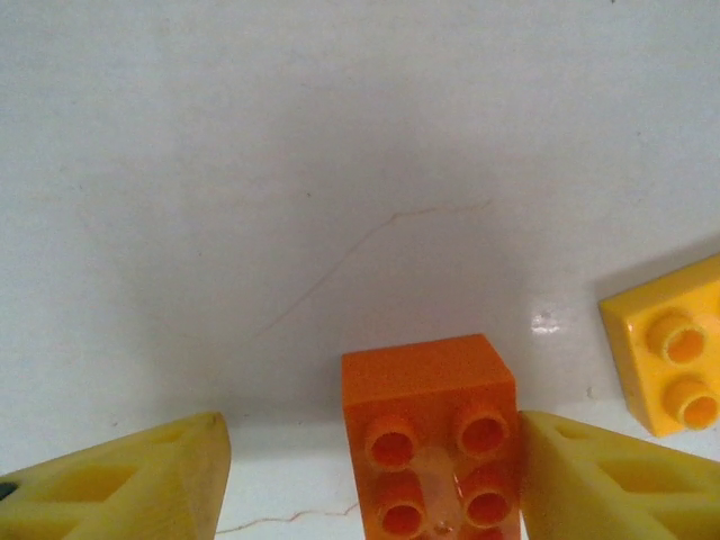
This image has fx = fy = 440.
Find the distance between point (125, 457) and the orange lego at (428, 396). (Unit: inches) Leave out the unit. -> 2.0
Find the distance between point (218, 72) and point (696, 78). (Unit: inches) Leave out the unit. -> 3.6
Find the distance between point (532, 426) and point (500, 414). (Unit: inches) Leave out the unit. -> 0.3
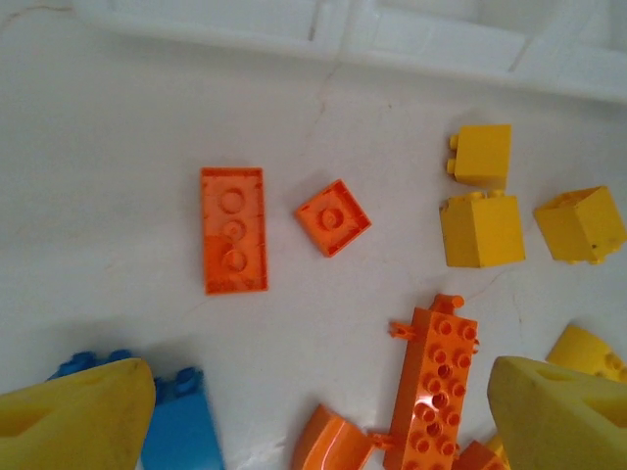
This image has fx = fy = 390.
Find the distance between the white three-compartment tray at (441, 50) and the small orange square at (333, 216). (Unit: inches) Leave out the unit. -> 4.2
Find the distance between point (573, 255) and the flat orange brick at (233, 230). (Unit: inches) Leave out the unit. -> 8.6
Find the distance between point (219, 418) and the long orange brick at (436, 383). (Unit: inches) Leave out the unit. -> 4.7
